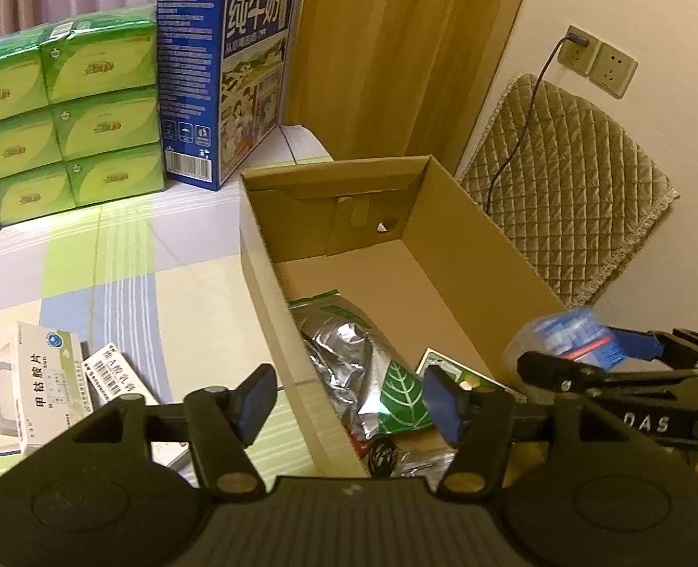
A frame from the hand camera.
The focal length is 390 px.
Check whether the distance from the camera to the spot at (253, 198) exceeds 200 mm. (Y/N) Y
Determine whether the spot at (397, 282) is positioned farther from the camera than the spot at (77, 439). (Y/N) Y
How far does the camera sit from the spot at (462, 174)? about 859 mm
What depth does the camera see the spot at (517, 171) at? about 736 mm
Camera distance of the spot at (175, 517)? about 48 mm
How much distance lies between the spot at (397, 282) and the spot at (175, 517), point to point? about 414 mm
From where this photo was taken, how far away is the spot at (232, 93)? about 426 mm
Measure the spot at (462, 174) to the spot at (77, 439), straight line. about 906 mm
